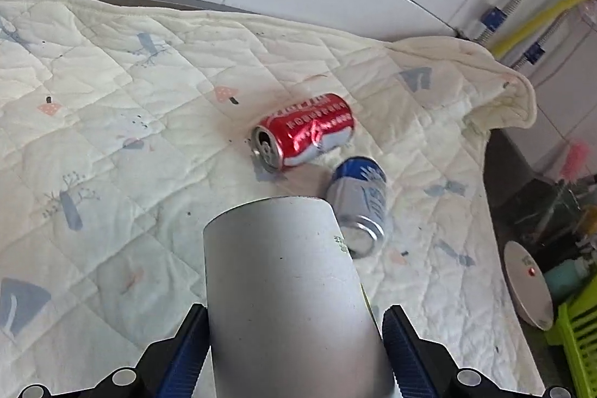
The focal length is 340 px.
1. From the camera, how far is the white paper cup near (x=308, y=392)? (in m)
Around 0.086 meters.
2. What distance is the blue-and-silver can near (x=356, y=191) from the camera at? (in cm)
Around 32.4 centimeters.
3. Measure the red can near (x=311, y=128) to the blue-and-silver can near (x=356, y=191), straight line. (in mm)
Around 82 millimeters.
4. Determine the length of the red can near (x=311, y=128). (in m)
Around 0.119 meters.
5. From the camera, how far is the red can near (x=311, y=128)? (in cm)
Around 33.8 centimeters.
